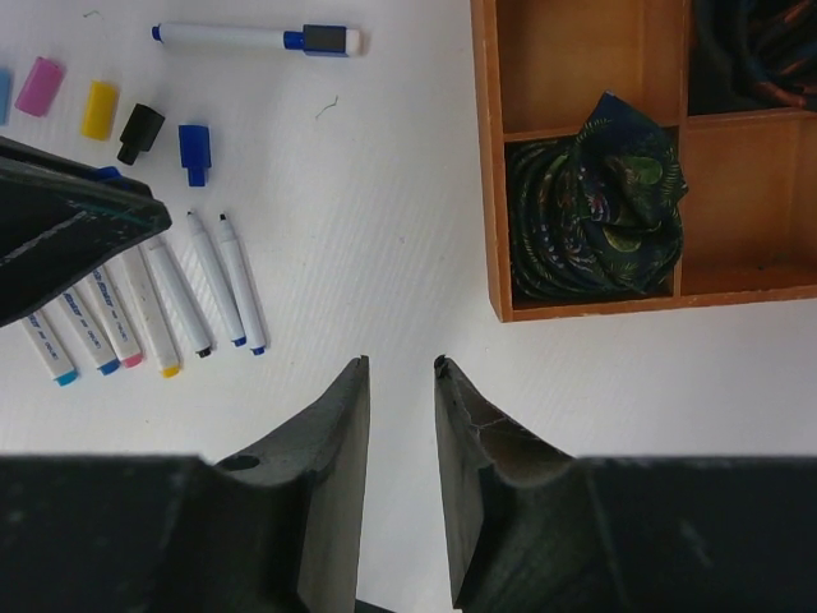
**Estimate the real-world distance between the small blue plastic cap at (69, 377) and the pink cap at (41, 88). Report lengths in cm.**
17.1 centimeters

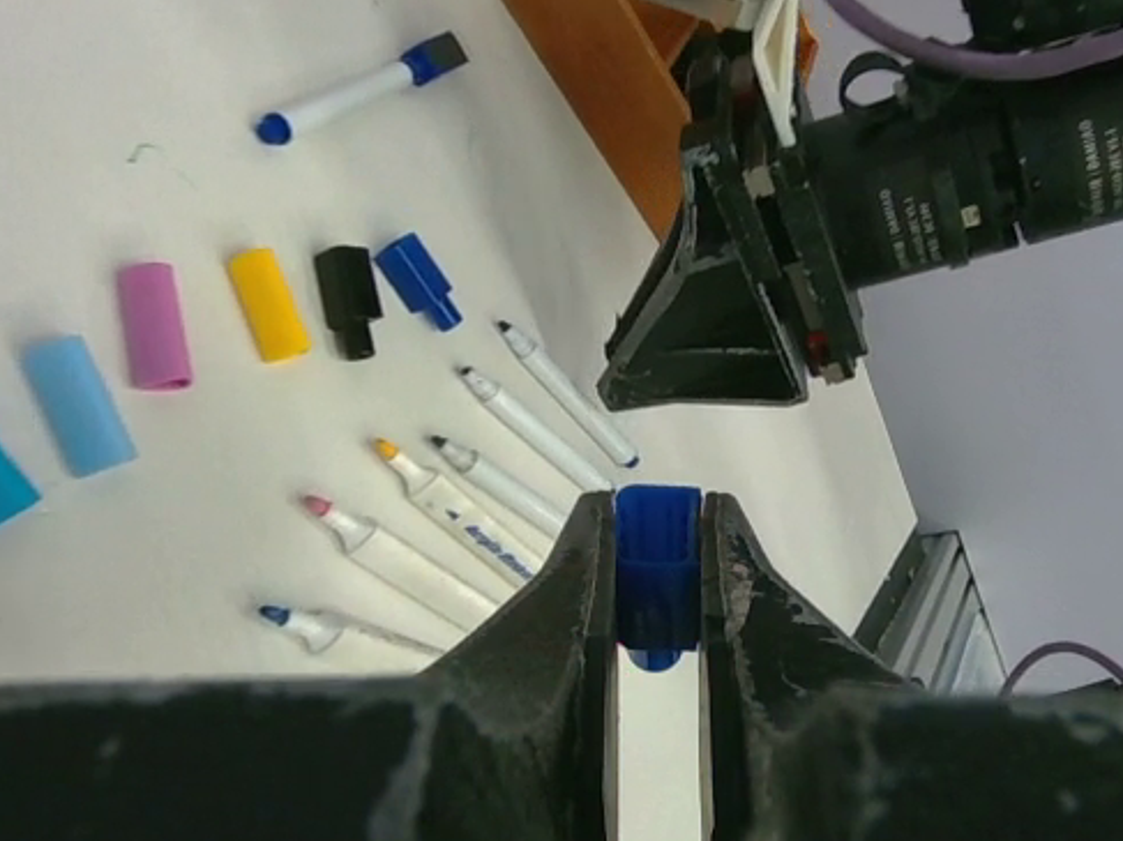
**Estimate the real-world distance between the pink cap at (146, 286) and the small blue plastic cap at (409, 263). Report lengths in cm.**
8.6 centimeters

